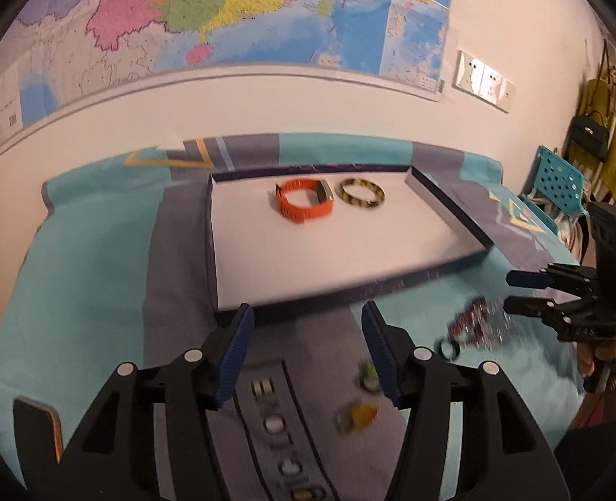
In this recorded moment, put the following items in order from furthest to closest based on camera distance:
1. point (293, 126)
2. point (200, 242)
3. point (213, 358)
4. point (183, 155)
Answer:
point (293, 126)
point (183, 155)
point (200, 242)
point (213, 358)

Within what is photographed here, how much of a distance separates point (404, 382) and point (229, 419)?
113mm

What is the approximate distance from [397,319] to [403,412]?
0.257ft

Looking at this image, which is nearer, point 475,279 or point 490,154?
point 475,279

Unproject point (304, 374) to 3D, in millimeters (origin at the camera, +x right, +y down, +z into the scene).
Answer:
(-2, 83, 150)

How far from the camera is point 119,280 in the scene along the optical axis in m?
0.18

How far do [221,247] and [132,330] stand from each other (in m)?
0.11

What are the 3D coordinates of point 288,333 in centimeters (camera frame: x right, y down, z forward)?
(-1.4, 6.0, 17.1)

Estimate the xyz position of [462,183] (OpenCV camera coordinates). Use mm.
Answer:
(306, -131, 400)

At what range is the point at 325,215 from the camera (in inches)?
10.56

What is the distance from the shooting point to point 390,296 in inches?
7.99

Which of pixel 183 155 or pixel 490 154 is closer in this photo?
pixel 183 155

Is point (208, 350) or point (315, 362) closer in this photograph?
point (208, 350)

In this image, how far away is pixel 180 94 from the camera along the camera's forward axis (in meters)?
0.26

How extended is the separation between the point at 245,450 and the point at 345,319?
4.76 inches

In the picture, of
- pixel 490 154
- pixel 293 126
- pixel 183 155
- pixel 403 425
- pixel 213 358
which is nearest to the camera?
pixel 213 358

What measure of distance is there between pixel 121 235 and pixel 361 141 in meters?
0.38

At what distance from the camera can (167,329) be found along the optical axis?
156mm

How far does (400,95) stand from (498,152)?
1.329ft

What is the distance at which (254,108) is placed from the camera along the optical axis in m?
0.31

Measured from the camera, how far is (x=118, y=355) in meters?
0.13

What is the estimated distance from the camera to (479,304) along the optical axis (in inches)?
7.90

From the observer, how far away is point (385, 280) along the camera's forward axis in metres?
0.18
